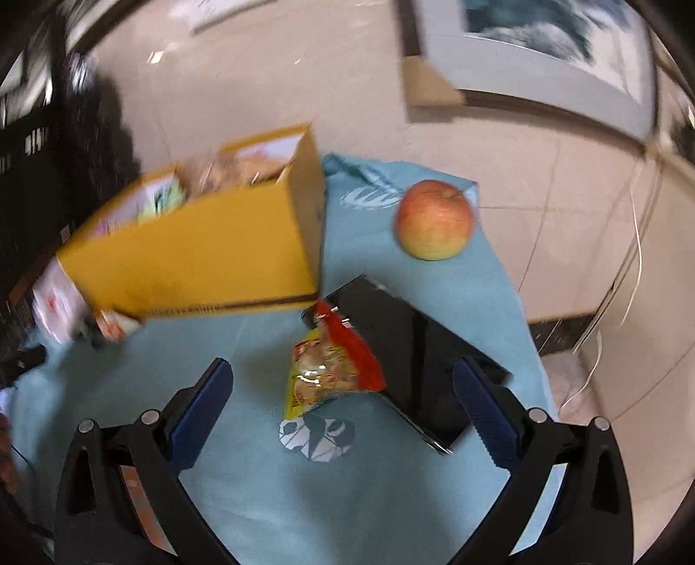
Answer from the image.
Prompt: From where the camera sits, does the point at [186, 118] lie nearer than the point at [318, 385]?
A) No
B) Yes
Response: A

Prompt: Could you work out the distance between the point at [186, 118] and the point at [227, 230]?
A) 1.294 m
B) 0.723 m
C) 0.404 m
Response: C

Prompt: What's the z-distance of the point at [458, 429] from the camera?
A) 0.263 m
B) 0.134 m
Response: B

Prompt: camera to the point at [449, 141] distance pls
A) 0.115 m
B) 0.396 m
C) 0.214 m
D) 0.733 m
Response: B

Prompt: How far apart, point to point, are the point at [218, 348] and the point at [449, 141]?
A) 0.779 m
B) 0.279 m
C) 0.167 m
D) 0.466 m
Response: D

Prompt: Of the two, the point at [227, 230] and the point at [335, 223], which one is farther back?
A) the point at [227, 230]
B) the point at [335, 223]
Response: B

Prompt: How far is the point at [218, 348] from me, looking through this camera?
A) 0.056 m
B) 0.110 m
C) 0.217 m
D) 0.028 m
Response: C

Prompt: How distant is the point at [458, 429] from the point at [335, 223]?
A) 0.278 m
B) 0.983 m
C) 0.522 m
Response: A

